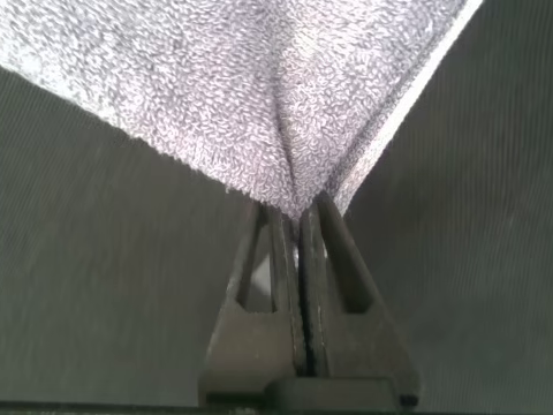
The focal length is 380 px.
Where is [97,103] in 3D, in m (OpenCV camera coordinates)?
(-0.063, -0.037, 0.128)

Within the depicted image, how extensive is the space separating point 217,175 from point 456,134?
0.092 m

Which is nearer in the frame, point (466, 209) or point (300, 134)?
point (300, 134)

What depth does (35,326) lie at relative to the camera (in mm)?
161

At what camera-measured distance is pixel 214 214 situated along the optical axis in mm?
149

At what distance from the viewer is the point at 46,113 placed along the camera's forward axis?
0.422ft

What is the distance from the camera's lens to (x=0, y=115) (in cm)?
12.7

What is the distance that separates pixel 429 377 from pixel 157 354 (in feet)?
0.448

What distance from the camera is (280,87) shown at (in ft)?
0.417

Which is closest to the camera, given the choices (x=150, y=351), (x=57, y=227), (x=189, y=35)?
(x=189, y=35)

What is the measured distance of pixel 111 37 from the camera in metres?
0.118

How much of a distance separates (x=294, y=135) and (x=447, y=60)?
0.060 m

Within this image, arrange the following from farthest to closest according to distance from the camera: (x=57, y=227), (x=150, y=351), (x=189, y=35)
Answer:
(x=150, y=351)
(x=57, y=227)
(x=189, y=35)

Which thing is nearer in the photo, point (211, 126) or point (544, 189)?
point (211, 126)

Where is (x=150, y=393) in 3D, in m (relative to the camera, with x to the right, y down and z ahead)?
(-0.063, 0.092, 0.181)

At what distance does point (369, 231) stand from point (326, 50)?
73 mm

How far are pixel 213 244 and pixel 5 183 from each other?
8.3cm

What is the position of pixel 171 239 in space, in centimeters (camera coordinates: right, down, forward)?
(-4.3, 1.3, 15.1)

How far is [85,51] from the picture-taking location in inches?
4.73

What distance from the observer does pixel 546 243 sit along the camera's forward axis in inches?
6.64

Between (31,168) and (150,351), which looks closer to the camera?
(31,168)

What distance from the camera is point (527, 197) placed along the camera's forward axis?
0.159 m

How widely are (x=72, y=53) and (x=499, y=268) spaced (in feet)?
0.628
